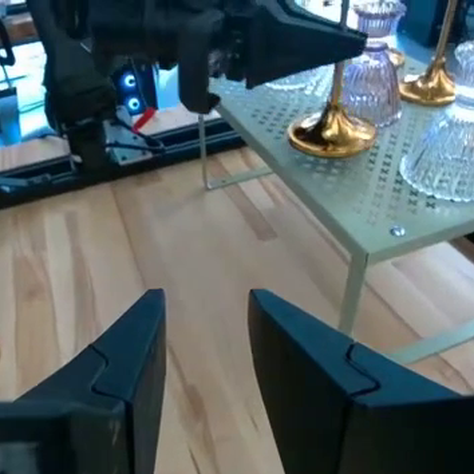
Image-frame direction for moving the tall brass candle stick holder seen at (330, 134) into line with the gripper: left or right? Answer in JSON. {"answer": "left"}
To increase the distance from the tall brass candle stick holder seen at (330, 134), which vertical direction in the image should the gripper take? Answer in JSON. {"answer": "down"}
